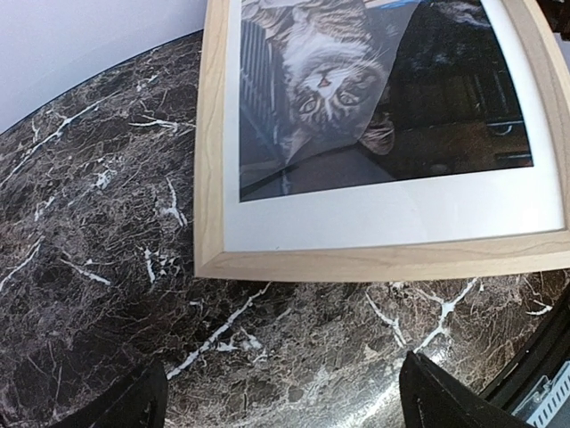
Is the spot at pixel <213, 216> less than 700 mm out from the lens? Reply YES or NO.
YES.
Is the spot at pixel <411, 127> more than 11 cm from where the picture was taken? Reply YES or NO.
YES.
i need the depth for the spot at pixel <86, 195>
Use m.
0.348 m.
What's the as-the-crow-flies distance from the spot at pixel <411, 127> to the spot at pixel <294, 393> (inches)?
10.2 in.
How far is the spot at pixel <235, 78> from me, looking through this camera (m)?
0.307 m.
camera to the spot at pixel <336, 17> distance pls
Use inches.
9.7 in.
